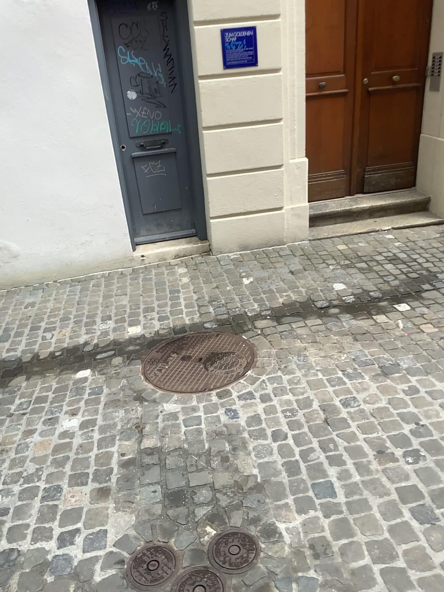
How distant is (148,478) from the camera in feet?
7.00

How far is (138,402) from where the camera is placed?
106 inches

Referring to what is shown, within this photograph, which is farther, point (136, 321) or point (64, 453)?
point (136, 321)

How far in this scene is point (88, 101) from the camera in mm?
3770

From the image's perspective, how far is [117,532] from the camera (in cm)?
189

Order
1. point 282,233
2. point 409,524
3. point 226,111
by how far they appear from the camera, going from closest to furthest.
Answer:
1. point 409,524
2. point 226,111
3. point 282,233

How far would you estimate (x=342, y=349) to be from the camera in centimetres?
295

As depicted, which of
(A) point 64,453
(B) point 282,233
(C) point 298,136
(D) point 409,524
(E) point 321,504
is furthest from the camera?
(B) point 282,233

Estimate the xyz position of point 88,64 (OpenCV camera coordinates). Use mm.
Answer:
(-991, -1674, 3670)

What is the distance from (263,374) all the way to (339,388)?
44 centimetres

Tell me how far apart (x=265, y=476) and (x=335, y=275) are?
2187 mm

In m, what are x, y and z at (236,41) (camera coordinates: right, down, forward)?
(0.11, -1.90, 3.77)

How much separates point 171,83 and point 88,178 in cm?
105

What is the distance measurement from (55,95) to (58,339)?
184 centimetres

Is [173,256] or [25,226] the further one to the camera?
[173,256]

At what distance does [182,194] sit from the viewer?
14.7 ft

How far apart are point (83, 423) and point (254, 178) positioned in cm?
257

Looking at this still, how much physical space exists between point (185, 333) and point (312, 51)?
125 inches

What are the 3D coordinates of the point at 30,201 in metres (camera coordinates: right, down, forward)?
(-1.55, -0.72, 4.00)

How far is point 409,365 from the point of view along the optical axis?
272 centimetres

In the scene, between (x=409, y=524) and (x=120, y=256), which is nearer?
(x=409, y=524)

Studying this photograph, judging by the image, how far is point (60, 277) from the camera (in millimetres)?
4277

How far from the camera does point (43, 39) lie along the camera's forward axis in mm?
3543
